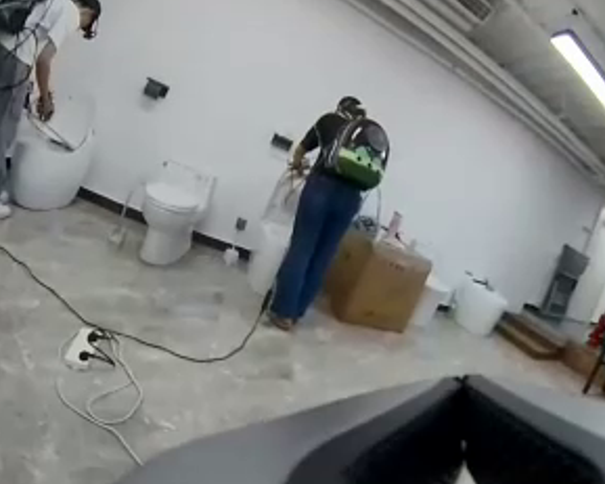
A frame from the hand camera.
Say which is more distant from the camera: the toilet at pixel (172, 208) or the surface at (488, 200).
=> Farther: the surface at (488, 200)
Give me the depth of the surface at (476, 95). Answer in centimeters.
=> The camera is 267.7 cm from the surface at (476, 95).
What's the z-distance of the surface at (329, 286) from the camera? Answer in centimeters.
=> It's roughly 266.2 cm from the lens.
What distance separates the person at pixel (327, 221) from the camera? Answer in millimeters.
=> Roughly 1848 mm.
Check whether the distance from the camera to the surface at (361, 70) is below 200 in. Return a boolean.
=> True
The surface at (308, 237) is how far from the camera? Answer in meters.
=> It's about 1.859 m away.
